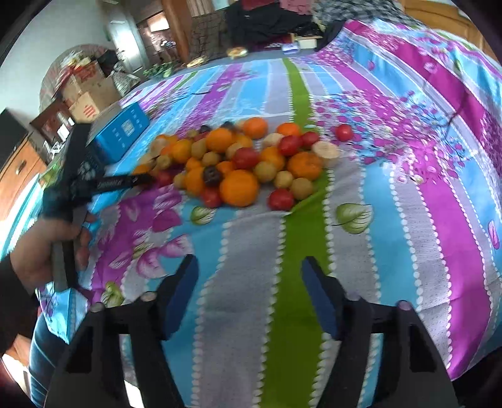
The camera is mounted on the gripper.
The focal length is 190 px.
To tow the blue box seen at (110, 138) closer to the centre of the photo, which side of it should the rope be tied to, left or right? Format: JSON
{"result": "right"}
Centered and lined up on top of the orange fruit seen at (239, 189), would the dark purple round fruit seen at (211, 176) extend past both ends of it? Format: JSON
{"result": "no"}
